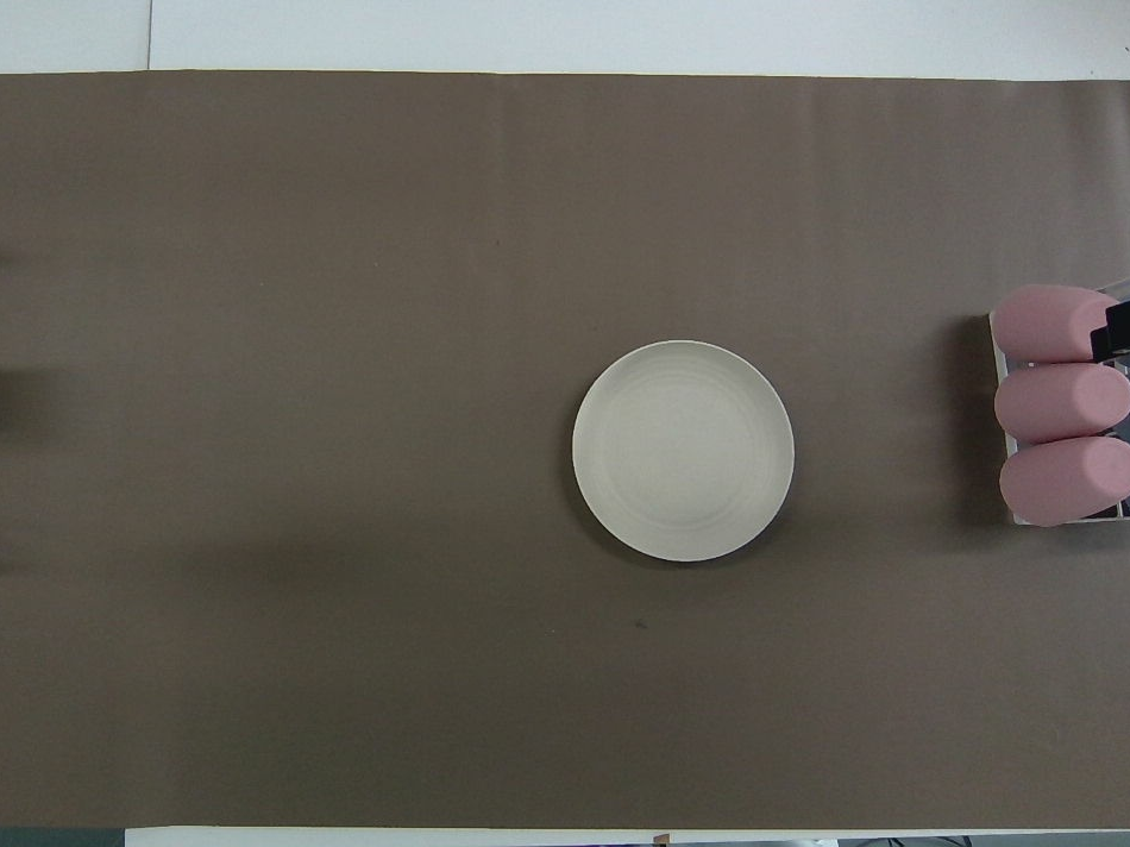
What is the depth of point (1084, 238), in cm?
87.9
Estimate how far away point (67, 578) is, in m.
0.84
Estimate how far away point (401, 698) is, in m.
0.82
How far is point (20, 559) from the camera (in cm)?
84.1
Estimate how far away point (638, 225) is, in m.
0.88
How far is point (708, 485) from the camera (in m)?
0.84
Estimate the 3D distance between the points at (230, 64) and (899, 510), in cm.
86.2
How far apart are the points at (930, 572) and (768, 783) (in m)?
0.27
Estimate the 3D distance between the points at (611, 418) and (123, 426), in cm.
50.9
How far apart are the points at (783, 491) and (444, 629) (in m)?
0.37
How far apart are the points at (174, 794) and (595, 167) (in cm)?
78.3
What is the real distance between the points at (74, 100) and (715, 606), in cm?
87.7
